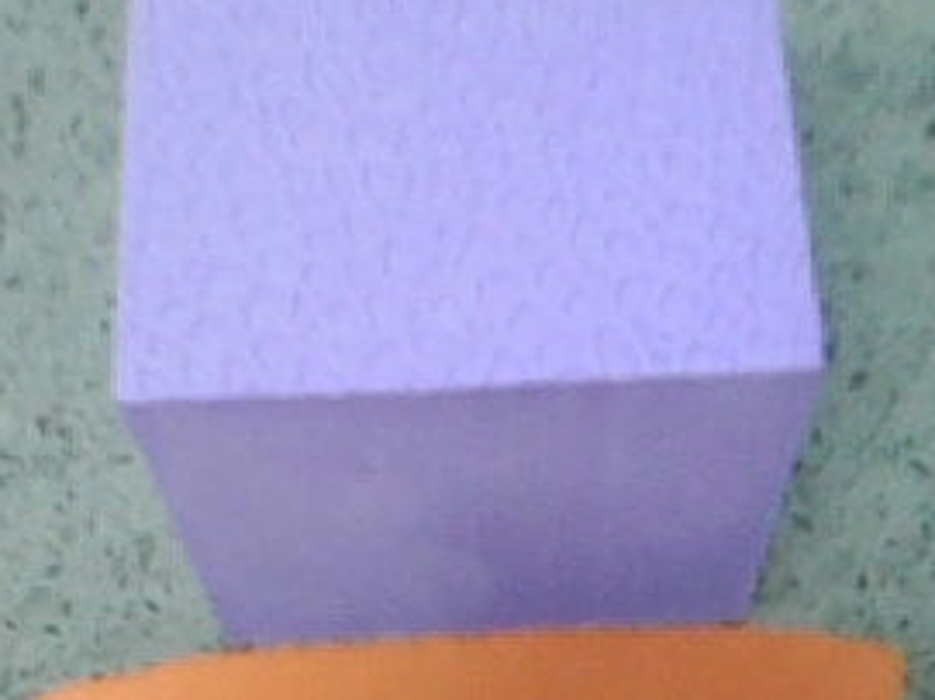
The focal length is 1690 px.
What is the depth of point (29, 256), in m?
0.218
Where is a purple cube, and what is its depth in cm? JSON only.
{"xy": [470, 339], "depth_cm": 14.2}
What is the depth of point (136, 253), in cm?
14.7
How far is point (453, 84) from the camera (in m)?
0.153
